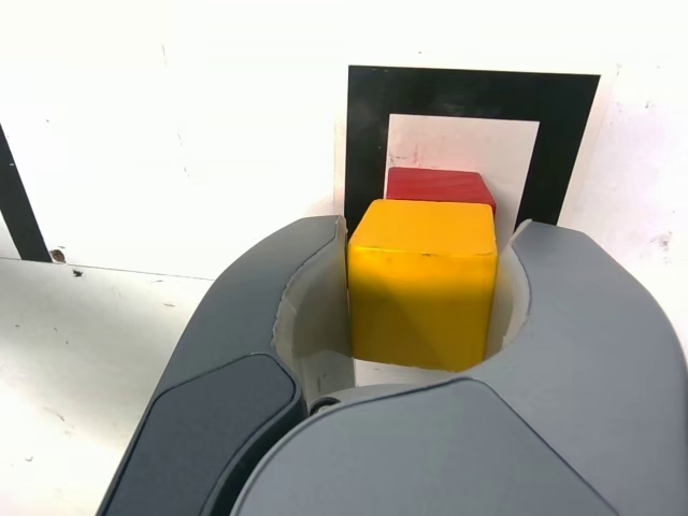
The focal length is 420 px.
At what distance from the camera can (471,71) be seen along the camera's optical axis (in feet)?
0.54

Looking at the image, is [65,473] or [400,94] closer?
[400,94]

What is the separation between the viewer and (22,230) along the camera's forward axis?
0.763 feet

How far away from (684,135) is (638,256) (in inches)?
2.15

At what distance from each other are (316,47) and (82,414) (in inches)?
11.92

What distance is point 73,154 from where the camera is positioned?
20.6 centimetres

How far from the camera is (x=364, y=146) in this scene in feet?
0.61

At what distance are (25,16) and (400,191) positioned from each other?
177 mm

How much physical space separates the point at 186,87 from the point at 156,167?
0.04m

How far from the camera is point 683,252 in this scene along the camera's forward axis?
0.619 feet

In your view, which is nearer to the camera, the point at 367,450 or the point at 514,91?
the point at 367,450

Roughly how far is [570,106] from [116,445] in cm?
36.7

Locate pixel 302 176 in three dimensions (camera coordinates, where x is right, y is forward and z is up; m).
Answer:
(-0.018, 0.196, 0.038)

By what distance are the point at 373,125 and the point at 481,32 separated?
5.3cm

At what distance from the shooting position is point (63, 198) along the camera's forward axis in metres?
0.22

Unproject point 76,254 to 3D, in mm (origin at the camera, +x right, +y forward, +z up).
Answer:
(-149, 235, 2)

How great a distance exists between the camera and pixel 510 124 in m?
0.17

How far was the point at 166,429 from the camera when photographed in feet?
0.21

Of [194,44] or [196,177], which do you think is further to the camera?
[196,177]

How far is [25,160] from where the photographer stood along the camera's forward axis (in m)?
0.21

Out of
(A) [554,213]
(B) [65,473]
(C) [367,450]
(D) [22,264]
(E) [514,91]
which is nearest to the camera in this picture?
(C) [367,450]

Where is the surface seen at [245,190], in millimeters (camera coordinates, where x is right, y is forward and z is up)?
(-46, 203, 33)

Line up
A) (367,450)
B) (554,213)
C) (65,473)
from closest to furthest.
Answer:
(367,450) < (554,213) < (65,473)
